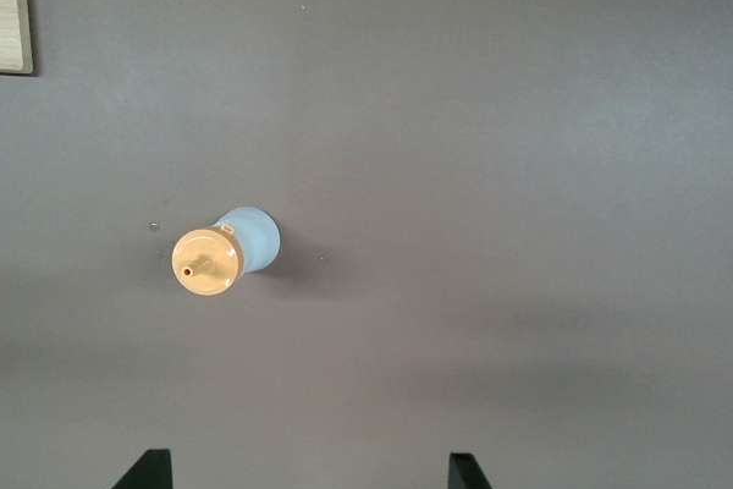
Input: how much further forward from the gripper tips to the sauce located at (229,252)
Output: 8.4 inches.
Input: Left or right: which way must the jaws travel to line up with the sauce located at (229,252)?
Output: Left.
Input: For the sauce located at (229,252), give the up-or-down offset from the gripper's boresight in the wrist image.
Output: Up: 2.6 inches.
